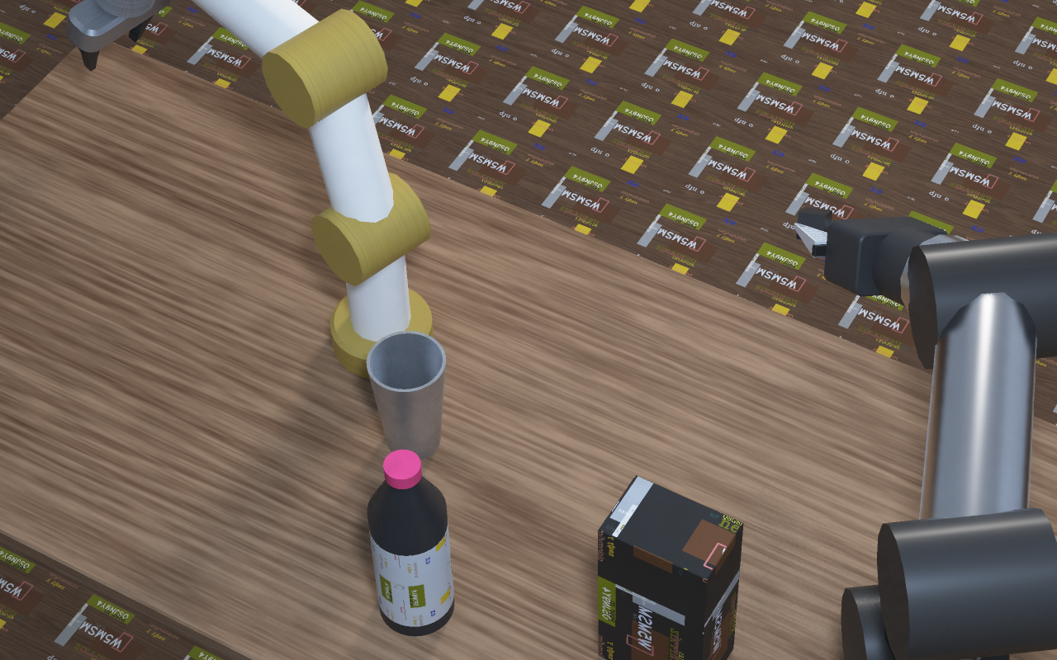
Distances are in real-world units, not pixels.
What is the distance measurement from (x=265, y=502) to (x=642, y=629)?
386 mm

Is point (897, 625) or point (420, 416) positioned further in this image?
point (420, 416)

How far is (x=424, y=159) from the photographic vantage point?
3.686 m

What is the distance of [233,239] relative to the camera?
229.7cm

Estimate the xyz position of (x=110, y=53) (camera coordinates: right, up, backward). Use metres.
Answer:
(-0.442, 0.293, -2.476)

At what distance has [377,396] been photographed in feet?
6.725

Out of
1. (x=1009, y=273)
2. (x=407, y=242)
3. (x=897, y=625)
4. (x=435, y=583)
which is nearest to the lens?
(x=897, y=625)

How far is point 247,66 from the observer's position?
383.5cm

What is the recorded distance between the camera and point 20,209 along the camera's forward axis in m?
2.330

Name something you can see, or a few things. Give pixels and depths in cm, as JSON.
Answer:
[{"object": "box", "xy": [666, 577], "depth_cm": 183.2}, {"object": "bottle", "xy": [410, 549], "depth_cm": 189.4}]

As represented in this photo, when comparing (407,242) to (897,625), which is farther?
(407,242)

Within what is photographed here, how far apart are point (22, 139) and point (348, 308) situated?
0.441 metres

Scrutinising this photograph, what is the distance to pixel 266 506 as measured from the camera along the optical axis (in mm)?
2084

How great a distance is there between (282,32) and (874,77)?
1.964m

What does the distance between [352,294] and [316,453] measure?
14.7cm

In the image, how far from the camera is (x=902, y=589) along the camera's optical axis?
1590mm

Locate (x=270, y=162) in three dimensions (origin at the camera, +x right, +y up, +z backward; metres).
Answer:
(-0.261, 0.170, -2.365)

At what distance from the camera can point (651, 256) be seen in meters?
3.540
